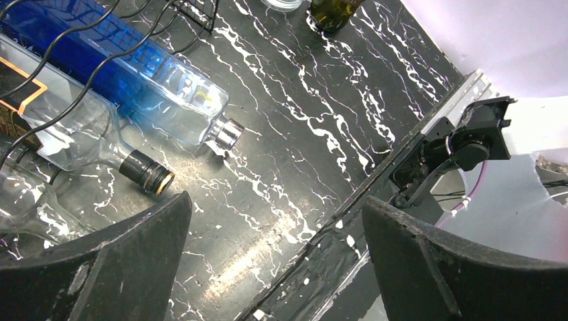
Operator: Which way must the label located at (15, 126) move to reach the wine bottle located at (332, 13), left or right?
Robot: Right
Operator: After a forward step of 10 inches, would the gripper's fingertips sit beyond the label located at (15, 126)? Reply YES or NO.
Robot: YES
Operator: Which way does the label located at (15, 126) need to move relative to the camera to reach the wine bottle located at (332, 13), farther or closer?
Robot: Farther
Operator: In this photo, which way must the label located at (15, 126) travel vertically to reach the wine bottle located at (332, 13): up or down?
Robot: Up
